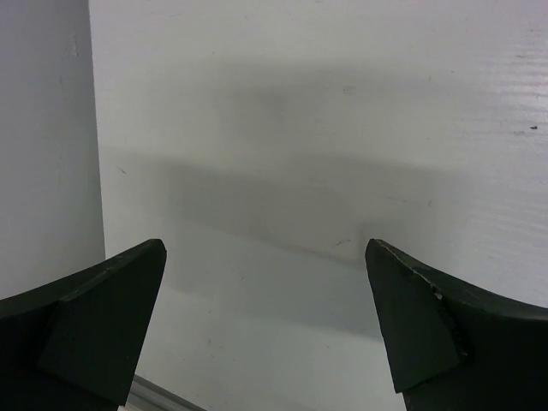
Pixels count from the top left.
(1) distance from camera to the spot at pixel [150, 378]?
Solution: 10.4 inches from the camera.
(2) distance from camera to the spot at pixel [360, 310]?
Solution: 6.8 inches from the camera.
(3) distance from camera to the spot at pixel [195, 341]?
Solution: 9.1 inches from the camera.
(4) distance from camera to the spot at pixel [192, 98]?
Solution: 7.3 inches from the camera.
(5) distance from camera to the spot at pixel [378, 201]?
Solution: 6.1 inches from the camera.
(6) distance from camera to the spot at pixel [256, 253]?
Solution: 7.6 inches from the camera.
(7) Say the depth of the spot at pixel [192, 218].
Solution: Roughly 8.1 inches from the viewpoint.
(8) Determine the distance from the spot at pixel [378, 201] to the spot at pixel [150, 378].
Solution: Around 9.1 inches, point to point.
